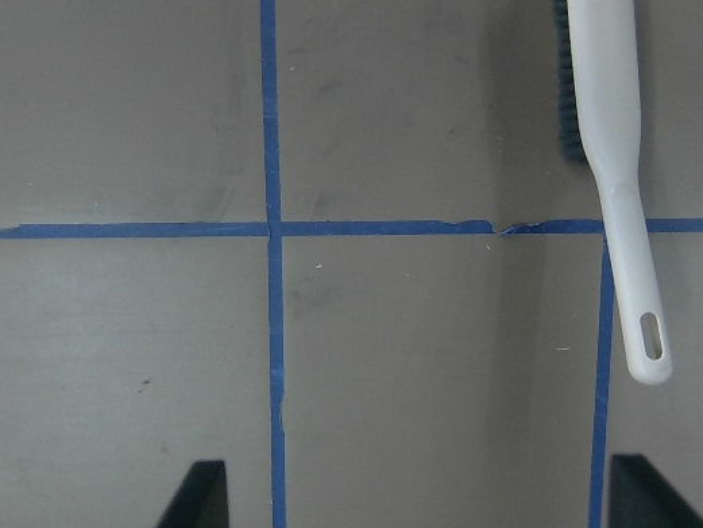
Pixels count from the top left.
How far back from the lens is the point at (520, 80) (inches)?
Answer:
16.5 in
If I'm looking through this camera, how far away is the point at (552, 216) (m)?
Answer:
0.435 m
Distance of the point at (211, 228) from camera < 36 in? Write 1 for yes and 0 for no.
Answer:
1
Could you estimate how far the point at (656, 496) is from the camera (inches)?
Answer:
4.9 in
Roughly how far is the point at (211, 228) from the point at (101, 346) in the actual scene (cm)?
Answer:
11.5 cm
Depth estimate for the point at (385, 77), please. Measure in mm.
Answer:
418 mm
